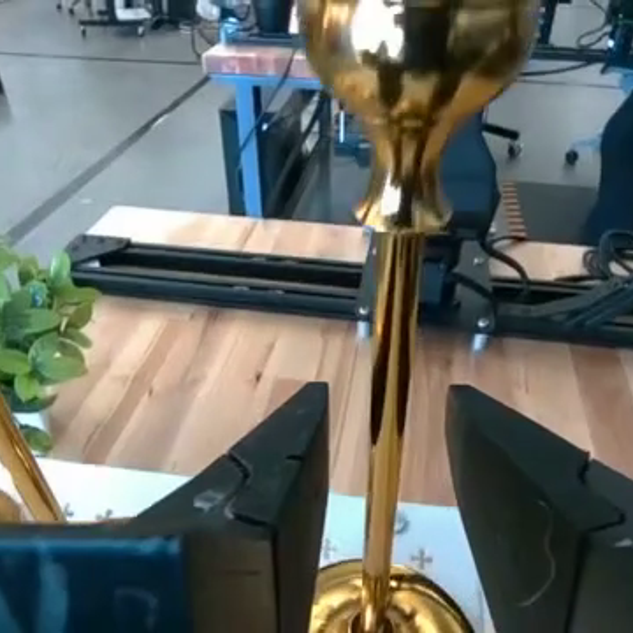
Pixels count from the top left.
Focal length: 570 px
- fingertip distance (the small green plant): 13 inches.
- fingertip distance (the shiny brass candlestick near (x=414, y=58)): 3 inches.
